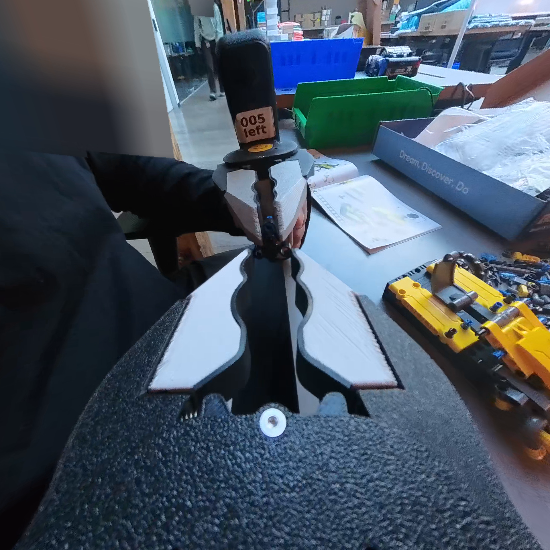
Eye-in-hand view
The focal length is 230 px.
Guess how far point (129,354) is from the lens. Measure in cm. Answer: Approx. 7.1 centimeters
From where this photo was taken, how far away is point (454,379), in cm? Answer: Approx. 18.7 centimeters
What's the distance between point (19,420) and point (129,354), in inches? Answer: Approx. 4.8 inches
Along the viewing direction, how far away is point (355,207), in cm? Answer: Approx. 36.5 centimeters
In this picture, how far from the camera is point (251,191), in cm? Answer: Approx. 16.8 centimeters
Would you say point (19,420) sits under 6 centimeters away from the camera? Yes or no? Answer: No
